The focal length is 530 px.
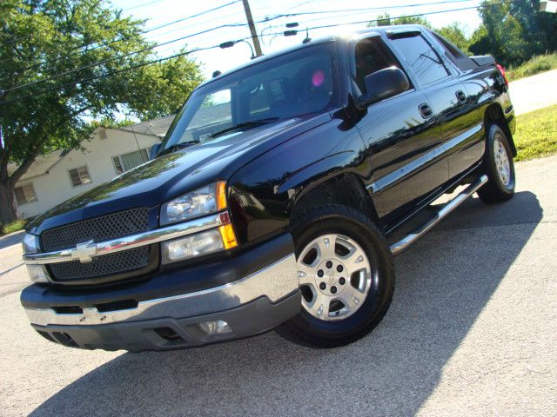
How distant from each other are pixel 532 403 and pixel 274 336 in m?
1.75

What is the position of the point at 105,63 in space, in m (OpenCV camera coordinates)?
(-9.33, -7.82, 28.81)

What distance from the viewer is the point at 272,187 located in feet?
9.30

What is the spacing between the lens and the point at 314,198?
327cm

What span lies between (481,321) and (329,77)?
75.3 inches

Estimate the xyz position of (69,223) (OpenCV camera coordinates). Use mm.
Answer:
(-1170, 85, 2982)

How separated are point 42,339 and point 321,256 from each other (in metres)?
3.09

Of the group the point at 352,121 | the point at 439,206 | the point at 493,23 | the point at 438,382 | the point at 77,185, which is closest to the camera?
the point at 438,382

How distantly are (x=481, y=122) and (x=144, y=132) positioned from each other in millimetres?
36955

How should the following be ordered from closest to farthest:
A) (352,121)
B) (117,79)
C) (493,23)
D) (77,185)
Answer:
1. (352,121)
2. (117,79)
3. (77,185)
4. (493,23)

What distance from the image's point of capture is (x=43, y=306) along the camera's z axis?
309 centimetres

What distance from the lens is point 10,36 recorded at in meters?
26.5

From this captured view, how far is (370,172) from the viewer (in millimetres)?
3525

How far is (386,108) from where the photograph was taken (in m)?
3.86

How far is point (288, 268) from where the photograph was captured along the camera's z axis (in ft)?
9.07

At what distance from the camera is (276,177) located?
2867 mm

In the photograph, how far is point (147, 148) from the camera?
38.6 m

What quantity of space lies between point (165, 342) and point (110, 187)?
43.6 inches

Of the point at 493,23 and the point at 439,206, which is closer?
the point at 439,206

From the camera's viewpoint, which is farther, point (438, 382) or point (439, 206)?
point (439, 206)

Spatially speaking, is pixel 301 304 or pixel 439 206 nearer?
pixel 301 304

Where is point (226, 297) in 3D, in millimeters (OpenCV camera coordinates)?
(-247, 426, 2547)

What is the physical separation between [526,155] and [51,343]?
22.8 feet
